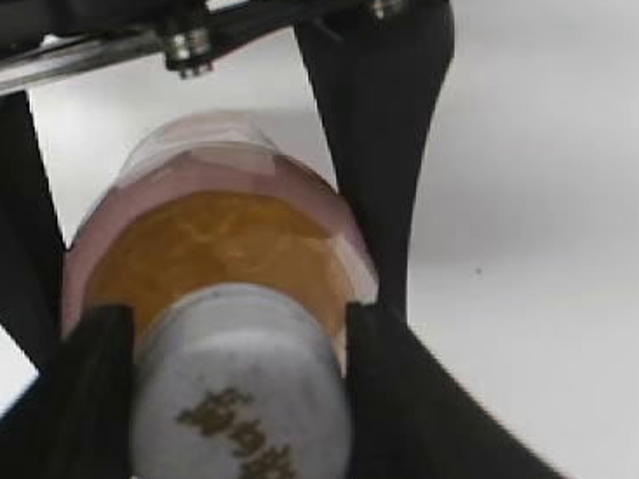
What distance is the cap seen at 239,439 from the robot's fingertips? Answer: Around 1.5 centimeters, I'd say.
